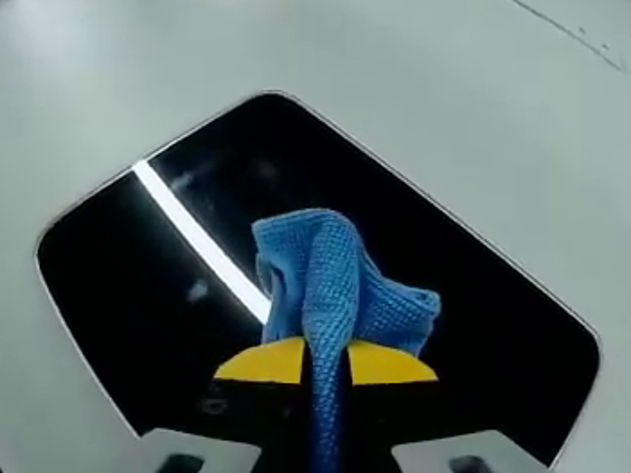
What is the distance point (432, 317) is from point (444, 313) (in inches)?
0.99

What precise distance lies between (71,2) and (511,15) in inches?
18.15

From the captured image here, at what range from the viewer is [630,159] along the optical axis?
21.3cm

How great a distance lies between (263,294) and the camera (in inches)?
5.68

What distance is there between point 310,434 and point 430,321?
0.189ft

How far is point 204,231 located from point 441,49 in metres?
0.221

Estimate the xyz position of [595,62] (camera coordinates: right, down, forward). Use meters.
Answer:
(0.303, -0.169, 0.289)

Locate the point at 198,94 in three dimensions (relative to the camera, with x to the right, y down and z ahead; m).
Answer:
(-0.069, -0.082, 0.203)

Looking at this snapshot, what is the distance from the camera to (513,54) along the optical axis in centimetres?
26.3

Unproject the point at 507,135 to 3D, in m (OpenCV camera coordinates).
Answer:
(0.120, -0.058, 0.207)

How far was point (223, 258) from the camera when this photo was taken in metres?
0.150

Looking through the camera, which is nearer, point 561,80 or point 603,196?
point 603,196

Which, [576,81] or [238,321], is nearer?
[238,321]

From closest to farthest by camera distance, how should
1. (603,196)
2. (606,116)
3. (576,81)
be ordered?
(603,196), (606,116), (576,81)

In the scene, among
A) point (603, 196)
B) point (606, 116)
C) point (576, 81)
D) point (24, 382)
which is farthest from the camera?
point (576, 81)

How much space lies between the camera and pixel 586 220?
0.590 feet

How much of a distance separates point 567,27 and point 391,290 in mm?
417

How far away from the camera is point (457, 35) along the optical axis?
0.876 ft

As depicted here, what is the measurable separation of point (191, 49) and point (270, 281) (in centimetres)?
18.1

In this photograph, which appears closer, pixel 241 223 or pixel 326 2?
pixel 241 223

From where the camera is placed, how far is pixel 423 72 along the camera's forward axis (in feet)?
0.760

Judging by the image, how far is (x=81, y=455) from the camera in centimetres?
10.6

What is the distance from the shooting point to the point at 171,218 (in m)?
0.157
